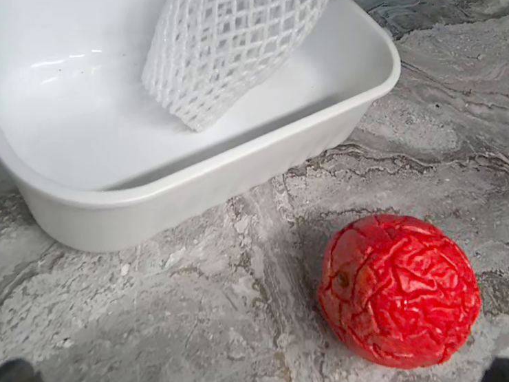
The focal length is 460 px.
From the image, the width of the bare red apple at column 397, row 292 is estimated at 7.1cm.
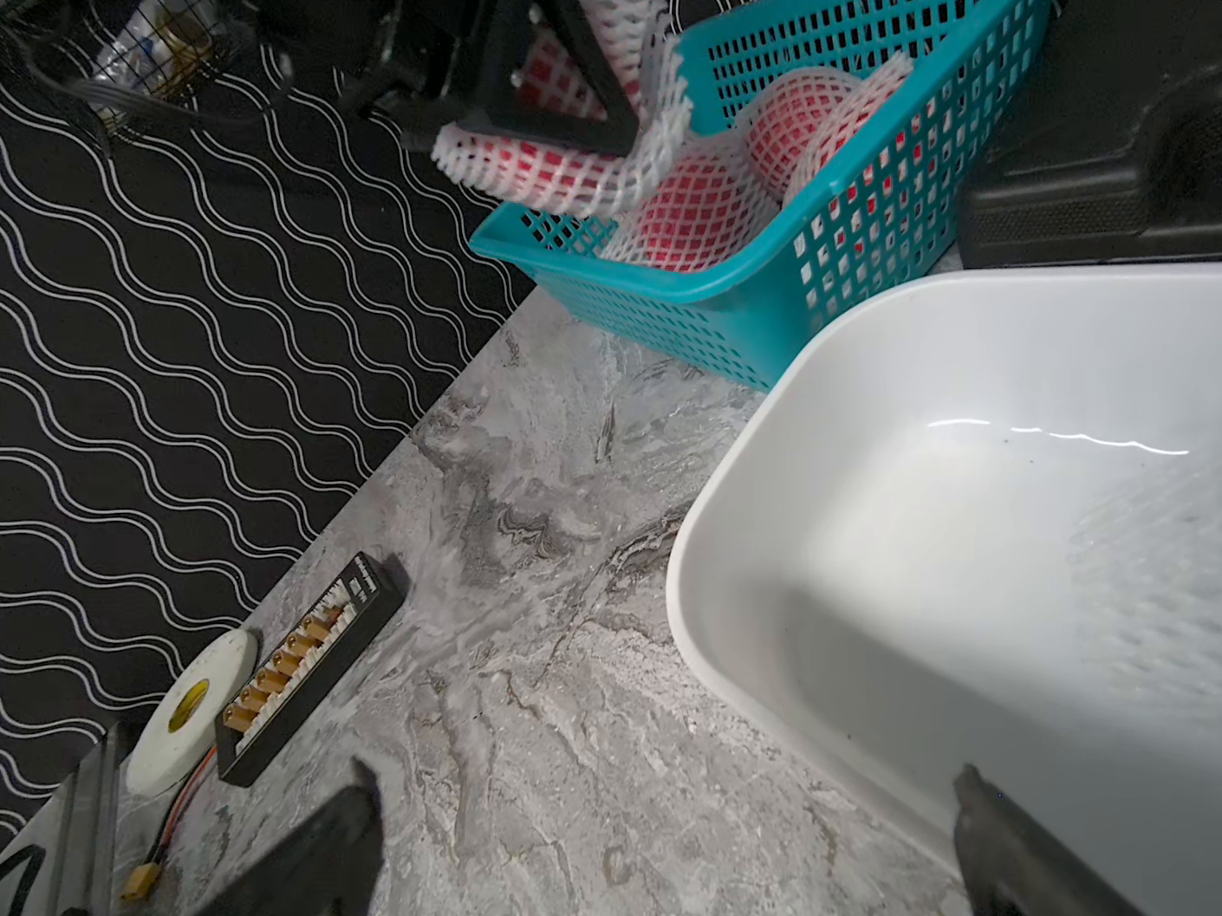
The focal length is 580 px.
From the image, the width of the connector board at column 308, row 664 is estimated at 4.8cm.
